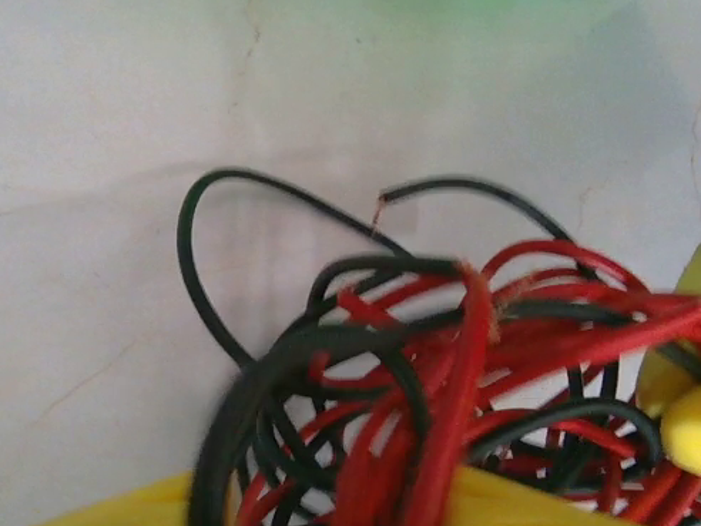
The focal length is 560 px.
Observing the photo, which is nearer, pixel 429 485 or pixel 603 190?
pixel 429 485

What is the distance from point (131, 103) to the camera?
6.21 inches

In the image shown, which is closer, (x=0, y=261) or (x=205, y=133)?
(x=0, y=261)

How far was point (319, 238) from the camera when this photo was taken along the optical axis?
17.8 centimetres

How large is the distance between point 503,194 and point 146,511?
0.638ft

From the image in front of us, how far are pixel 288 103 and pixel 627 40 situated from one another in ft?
0.812

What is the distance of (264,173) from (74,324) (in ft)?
0.239

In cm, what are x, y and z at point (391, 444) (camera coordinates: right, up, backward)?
(0.6, -2.7, -8.4)

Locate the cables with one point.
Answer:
(428, 371)

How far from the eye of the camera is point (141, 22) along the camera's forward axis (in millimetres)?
168

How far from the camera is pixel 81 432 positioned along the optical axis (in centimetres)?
12.5

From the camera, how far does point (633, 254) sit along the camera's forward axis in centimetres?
27.2

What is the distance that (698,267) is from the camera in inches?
4.85

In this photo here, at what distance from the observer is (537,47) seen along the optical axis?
283 mm

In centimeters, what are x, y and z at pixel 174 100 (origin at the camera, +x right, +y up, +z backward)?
(-5.2, 4.8, -16.5)

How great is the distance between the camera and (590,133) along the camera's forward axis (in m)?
0.285

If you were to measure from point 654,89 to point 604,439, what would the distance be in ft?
0.975

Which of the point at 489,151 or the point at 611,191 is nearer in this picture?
the point at 489,151
